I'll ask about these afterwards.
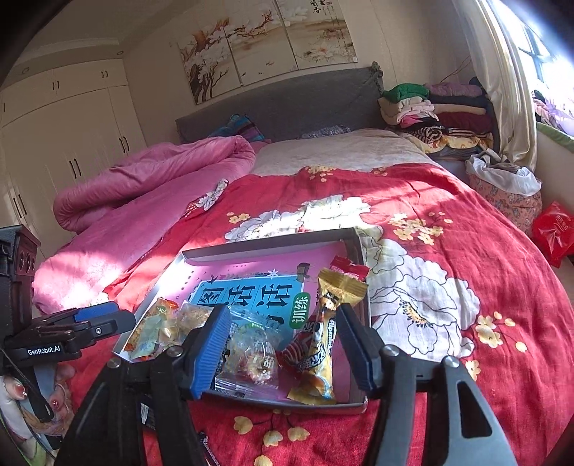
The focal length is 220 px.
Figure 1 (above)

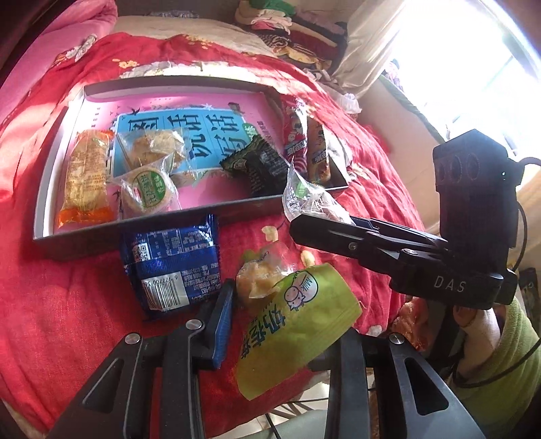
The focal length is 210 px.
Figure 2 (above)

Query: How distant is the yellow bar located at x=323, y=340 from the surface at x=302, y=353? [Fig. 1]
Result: Approximately 3.5 centimetres.
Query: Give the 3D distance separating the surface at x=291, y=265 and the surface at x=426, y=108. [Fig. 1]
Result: Approximately 160.0 centimetres.
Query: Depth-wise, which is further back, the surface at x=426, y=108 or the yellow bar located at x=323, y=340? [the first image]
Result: The surface at x=426, y=108.
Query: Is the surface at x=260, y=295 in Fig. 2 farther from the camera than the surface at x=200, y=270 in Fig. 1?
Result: No.
